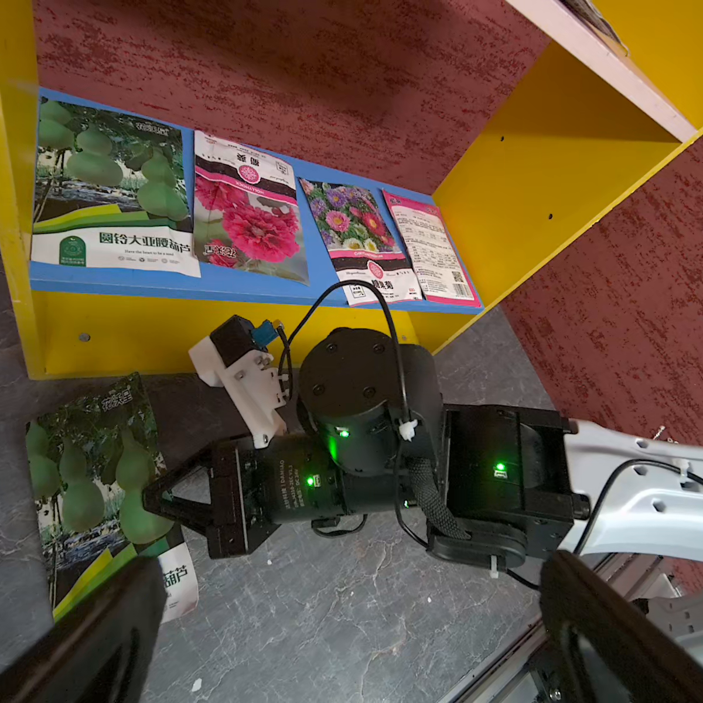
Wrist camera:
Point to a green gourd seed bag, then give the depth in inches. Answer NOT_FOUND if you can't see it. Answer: [96, 481], 13.5 inches
